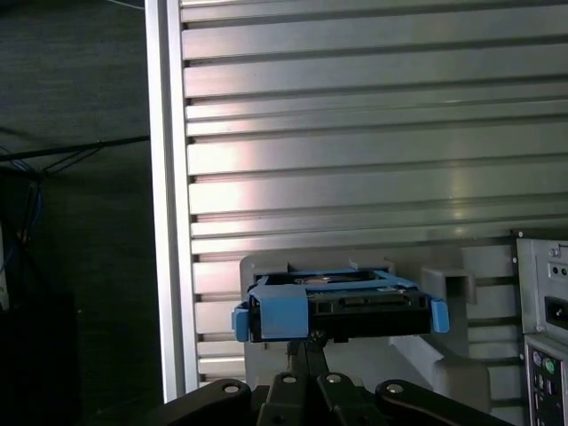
Question: How far does the disk at 337,306 lie from the point of view of this shot? [cm] No need to be exact. Digits only.
Answer: 20

Question: Quick one: depth of the spot at 15,170? [cm] No need to be exact. Digits only.
Answer: 102

Question: Where along the depth axis is the spot at 106,353, counting from the camera? [cm] No need to be exact. Digits only.
Answer: 117

Question: The spot at 153,64 is less than 80 cm from camera, true?
Answer: Yes

Question: What is the depth value of the spot at 98,280? [cm] No need to be exact. Digits only.
Answer: 118

